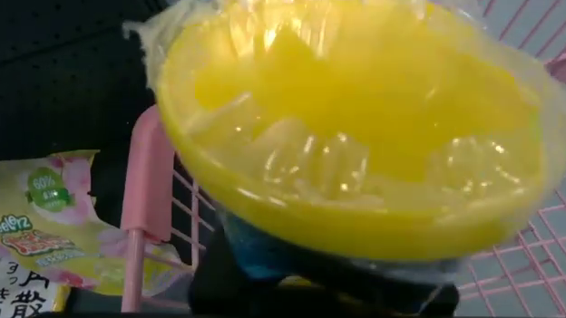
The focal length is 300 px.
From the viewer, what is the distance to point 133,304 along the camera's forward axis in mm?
127

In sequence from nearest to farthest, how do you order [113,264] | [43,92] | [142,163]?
1. [142,163]
2. [113,264]
3. [43,92]

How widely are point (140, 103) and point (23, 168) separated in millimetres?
214

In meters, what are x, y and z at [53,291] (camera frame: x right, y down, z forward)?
(-0.268, 0.154, 0.341)

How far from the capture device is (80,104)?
0.390m

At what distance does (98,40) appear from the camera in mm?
318

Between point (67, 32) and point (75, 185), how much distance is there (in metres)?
0.201

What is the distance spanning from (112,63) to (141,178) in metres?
0.260

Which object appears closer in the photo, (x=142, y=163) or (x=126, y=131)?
(x=142, y=163)

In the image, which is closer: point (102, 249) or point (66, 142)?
point (102, 249)

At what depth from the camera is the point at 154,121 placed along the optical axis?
0.568ft

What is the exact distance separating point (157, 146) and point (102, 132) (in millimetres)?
334

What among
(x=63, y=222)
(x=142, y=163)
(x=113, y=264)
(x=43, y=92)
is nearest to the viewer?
(x=142, y=163)

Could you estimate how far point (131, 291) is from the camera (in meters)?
0.129

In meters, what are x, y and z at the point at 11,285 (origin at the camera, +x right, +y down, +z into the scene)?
(-0.322, 0.151, 0.348)

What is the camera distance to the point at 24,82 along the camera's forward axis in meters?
0.350

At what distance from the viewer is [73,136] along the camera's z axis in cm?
43.7

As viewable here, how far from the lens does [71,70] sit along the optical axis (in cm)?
34.4

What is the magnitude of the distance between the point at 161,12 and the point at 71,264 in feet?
0.862

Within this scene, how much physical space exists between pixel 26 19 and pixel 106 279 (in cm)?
26.8

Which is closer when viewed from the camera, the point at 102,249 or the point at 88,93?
the point at 102,249

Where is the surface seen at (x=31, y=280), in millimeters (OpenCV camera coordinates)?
(-299, 144, 348)

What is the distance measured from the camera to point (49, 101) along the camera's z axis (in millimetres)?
379
